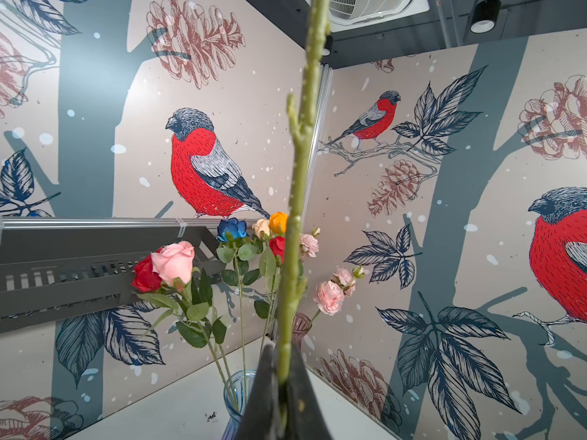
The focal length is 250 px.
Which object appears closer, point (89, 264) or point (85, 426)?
point (89, 264)

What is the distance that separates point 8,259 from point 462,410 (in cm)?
96.0

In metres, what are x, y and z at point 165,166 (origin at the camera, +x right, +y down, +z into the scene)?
(-0.291, -0.113, 0.541)

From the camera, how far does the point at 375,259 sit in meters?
0.752

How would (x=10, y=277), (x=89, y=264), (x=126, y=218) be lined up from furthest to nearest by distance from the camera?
(x=126, y=218)
(x=89, y=264)
(x=10, y=277)

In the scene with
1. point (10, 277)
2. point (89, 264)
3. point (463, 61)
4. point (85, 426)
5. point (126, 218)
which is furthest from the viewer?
point (463, 61)

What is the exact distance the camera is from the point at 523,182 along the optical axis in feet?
1.827

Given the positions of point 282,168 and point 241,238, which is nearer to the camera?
point 241,238

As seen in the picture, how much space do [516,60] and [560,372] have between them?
0.613m

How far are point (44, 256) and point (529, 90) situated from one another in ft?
3.145

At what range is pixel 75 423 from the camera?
19.77 inches

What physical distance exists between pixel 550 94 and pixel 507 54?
118 millimetres

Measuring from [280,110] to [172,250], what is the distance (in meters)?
0.580

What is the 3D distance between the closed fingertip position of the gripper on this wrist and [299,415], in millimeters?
33

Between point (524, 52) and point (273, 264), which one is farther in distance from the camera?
point (524, 52)

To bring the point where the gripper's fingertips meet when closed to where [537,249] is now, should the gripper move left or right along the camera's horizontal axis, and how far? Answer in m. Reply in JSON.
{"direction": "right", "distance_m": 0.513}

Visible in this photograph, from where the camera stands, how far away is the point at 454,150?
627 mm

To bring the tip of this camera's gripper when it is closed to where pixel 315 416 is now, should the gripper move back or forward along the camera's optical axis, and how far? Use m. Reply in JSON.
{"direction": "back", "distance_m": 0.032}

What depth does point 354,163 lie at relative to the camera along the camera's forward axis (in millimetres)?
792

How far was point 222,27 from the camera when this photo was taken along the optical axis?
1.874ft

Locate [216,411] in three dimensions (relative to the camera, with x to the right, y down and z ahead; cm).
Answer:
(-19.2, 44.4, 61.3)

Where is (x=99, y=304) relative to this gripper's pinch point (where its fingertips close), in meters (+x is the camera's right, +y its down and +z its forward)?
(-0.280, 0.067, 0.255)

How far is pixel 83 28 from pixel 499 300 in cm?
95.8

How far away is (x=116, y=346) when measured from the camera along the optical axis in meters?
0.542

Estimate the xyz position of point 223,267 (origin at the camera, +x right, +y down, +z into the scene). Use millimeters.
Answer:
(-150, 94, 523)

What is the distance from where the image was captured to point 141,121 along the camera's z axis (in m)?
0.482

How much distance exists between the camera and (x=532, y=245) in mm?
552
